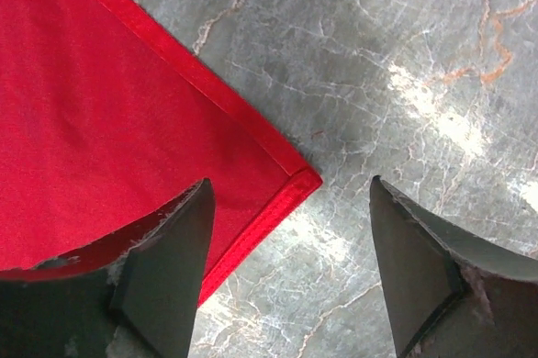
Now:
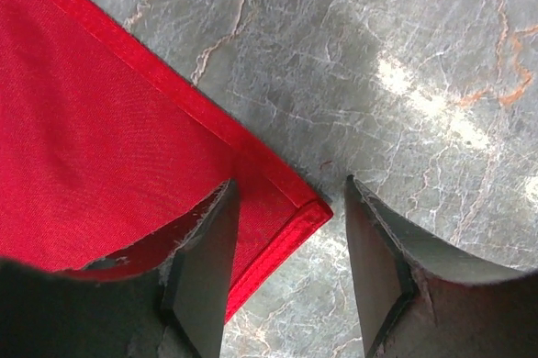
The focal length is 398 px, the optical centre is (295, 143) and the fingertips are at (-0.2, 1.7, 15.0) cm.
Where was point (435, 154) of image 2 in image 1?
[420, 128]
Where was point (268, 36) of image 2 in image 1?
[266, 10]
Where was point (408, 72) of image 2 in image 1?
[395, 49]
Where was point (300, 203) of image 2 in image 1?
[292, 171]
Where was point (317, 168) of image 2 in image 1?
[308, 138]
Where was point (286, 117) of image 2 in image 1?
[281, 88]
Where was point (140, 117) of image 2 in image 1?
[144, 84]
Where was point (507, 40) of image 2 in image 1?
[488, 21]
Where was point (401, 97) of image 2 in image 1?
[389, 72]
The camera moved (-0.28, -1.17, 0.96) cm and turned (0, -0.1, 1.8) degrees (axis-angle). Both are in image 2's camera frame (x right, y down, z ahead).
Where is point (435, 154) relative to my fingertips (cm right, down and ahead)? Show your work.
In image 1: (420, 128)
Lens distortion: small
Without the rotation = (420, 128) rotated by (0, 0.1, -1.8) degrees = (420, 124)
Shift in y = 124 - 154 = -30 px
Pixels from centre = 124 - 143 = -19 px
Depth = (focal length × move down - pixels from centre × move ahead) / shift = (398 × (-1.17) - (-19) × 0.96) / (-30) = (-465.66 - (-18.24)) / (-30) = -447.42 / (-30) = 14.9 cm
Right of the camera = (x - centre x) × depth / focal length = (435 - 295) × 14.9 / 398 = 5.2 cm
Down from the camera = (y - centre y) × depth / focal length = (154 - 143) × 14.9 / 398 = 0.4 cm
Offset = (right, down, depth) - fingertips = (5.2, 0.4, 14.9) - (-0.2, 1.7, 15.0) = (5.4, -1.3, -0.1) cm
If I closed now, would that point be between the fingertips? no
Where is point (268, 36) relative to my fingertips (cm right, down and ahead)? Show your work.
In image 1: (266, 10)
Lens distortion: small
Without the rotation = (266, 10) rotated by (0, 0.1, -1.8) degrees = (263, 11)
Shift in y = 11 - 36 = -25 px
Pixels from centre = 11 - 143 = -132 px
Depth = (focal length × move down - pixels from centre × move ahead) / shift = (398 × (-1.17) - (-132) × 0.96) / (-25) = (-465.66 - (-126.72)) / (-25) = -338.94 / (-25) = 13.6 cm
Right of the camera = (x - centre x) × depth / focal length = (268 - 295) × 13.6 / 398 = -0.9 cm
Down from the camera = (y - centre y) × depth / focal length = (36 - 143) × 13.6 / 398 = -3.7 cm
Offset = (right, down, depth) - fingertips = (-0.9, -3.7, 13.6) - (-0.2, 1.7, 15.0) = (-0.7, -5.4, -1.4) cm
If I closed now, would that point be between the fingertips? no
